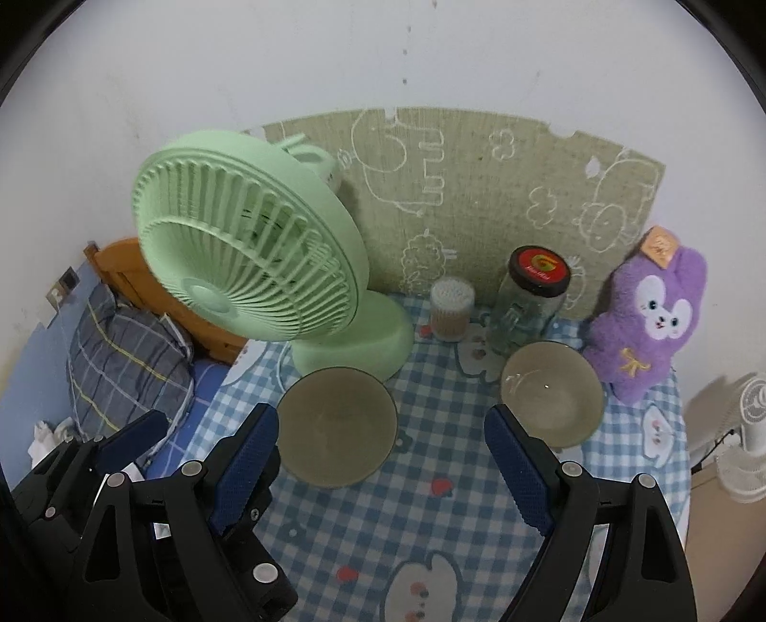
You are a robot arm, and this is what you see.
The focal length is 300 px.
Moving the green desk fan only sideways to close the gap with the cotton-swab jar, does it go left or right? right
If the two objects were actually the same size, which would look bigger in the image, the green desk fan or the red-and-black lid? the green desk fan
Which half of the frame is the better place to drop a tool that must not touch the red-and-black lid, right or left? left
